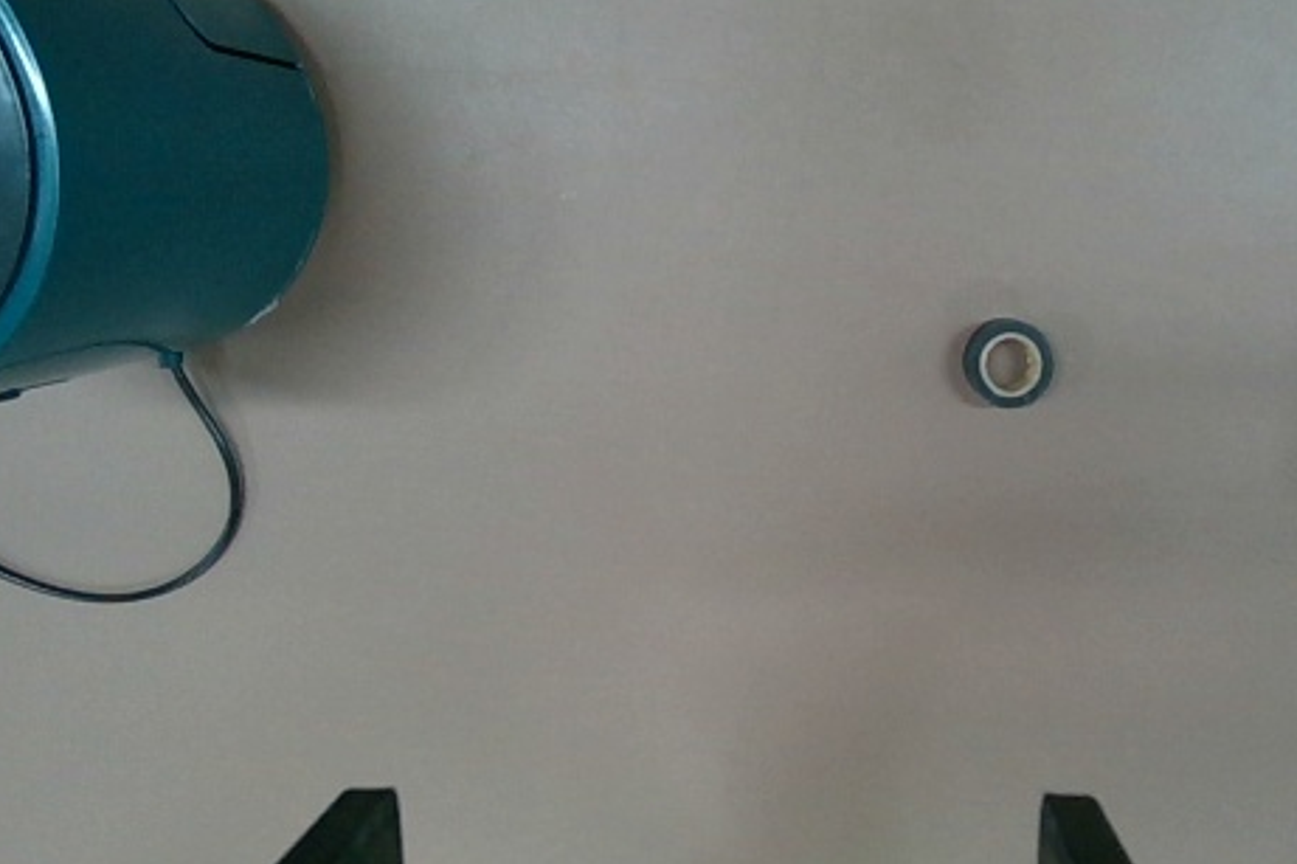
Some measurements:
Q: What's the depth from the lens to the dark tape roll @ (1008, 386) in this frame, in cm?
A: It's 67.6 cm away.
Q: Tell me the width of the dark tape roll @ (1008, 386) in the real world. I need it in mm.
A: Close to 56 mm.
